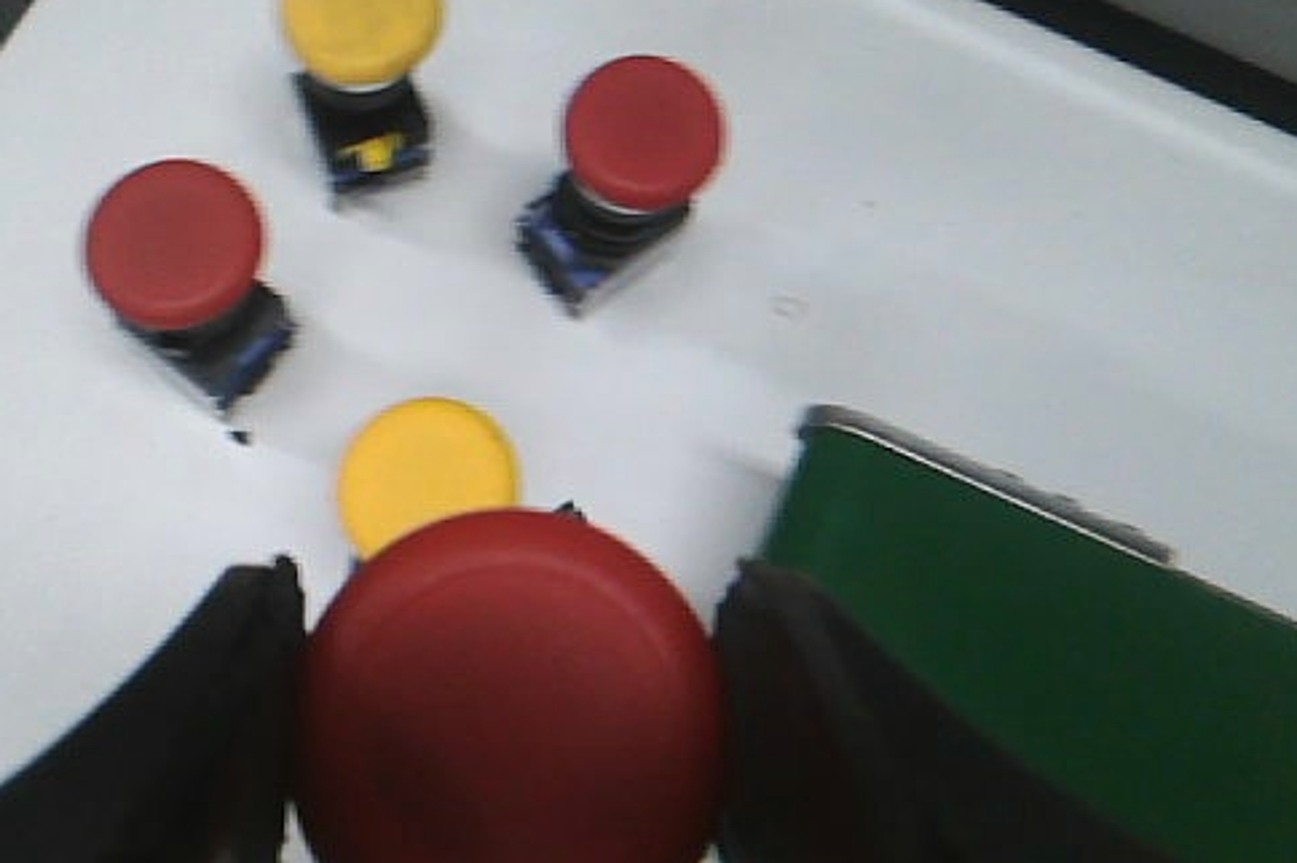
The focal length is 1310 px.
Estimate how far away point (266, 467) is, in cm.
34.1
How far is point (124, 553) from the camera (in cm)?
33.1
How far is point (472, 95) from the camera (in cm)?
37.8
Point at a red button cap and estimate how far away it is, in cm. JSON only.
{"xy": [644, 127], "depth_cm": 29.6}
